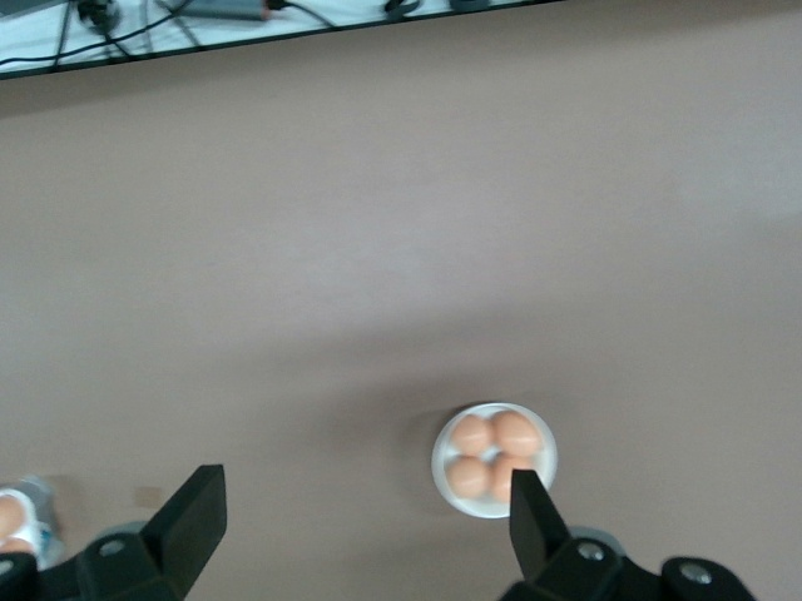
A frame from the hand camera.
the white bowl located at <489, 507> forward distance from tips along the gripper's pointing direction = 31.3 cm.
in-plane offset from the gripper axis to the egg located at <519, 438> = Right by 12.9 cm, down by 11.4 cm.
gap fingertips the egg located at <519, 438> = 35.3 cm.
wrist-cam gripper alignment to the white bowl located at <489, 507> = Right by 10.1 cm, down by 18.9 cm.
